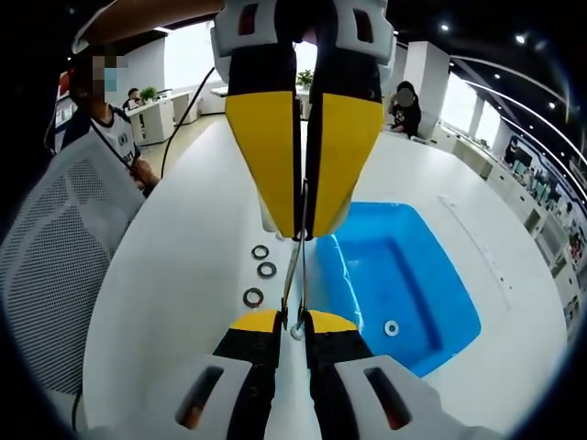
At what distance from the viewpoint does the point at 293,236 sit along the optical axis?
0.065 m

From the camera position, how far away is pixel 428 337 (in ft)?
0.435

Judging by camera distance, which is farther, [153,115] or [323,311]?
[153,115]

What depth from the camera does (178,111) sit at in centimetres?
293.6

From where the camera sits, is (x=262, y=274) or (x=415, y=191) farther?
(x=415, y=191)

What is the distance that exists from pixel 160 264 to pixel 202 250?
5.2cm

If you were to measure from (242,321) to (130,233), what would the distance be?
23.1cm

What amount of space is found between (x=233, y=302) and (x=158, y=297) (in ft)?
0.260

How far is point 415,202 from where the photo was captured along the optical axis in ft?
1.019

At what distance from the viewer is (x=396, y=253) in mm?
211

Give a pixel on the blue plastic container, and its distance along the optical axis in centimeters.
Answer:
[431, 276], 16.0 centimeters

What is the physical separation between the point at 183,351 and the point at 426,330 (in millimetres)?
223

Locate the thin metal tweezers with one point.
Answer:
(304, 258)

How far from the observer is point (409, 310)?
0.157 metres

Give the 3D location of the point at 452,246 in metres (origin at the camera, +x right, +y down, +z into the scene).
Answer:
(0.250, 0.035, 0.234)

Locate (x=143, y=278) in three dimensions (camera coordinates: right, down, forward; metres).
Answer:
(-0.163, 0.058, 0.154)

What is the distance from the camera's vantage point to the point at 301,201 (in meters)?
0.064

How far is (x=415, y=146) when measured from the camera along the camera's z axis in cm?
63.6

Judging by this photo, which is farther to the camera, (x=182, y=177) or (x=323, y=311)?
(x=182, y=177)
